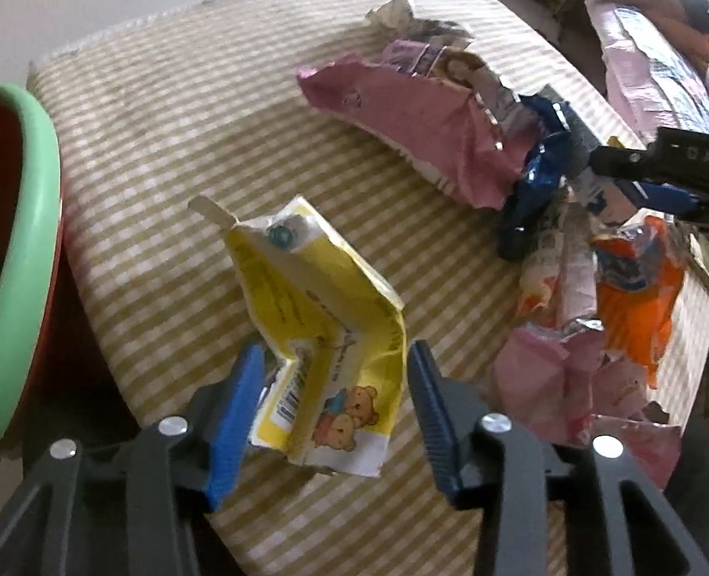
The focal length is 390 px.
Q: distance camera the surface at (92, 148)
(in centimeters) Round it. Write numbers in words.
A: Seventeen centimetres.
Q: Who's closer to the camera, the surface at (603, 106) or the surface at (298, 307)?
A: The surface at (298, 307).
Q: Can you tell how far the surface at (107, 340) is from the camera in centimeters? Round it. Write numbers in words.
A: Fourteen centimetres.
